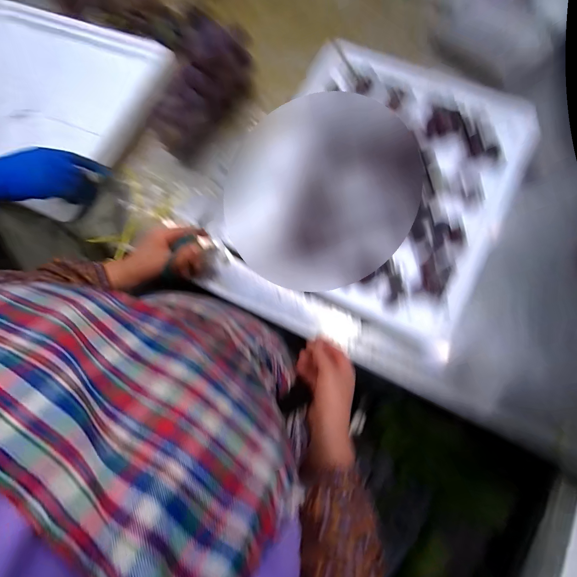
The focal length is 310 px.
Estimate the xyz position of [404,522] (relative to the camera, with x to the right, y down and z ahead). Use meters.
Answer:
(0.236, 0.478, 0.630)

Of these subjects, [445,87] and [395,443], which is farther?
[395,443]

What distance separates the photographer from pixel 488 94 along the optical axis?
21.20 inches

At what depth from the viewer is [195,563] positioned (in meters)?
0.142

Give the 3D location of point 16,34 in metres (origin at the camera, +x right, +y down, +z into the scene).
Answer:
(-0.589, -0.550, 0.669)

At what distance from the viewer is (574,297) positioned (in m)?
0.504

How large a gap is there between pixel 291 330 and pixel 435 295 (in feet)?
0.744

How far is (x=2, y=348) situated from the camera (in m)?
0.174

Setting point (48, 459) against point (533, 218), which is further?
point (533, 218)

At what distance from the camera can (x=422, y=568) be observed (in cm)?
62.9

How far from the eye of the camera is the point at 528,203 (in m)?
0.528

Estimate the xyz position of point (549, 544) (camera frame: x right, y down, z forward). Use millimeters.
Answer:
(472, 462, 558)

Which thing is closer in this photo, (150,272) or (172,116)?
(150,272)

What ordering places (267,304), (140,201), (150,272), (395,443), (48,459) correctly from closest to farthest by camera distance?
(48,459), (150,272), (267,304), (140,201), (395,443)

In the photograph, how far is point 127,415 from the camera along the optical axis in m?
0.183

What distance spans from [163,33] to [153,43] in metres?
0.084

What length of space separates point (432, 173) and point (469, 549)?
0.720 m

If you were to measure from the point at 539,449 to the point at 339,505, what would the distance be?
0.310 meters

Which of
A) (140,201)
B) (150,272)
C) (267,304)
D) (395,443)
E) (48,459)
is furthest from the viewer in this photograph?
(395,443)

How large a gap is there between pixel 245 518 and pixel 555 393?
50.7 centimetres

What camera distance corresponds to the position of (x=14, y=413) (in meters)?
0.153

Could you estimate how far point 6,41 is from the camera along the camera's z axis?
0.672 meters

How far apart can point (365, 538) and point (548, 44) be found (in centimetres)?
80.0
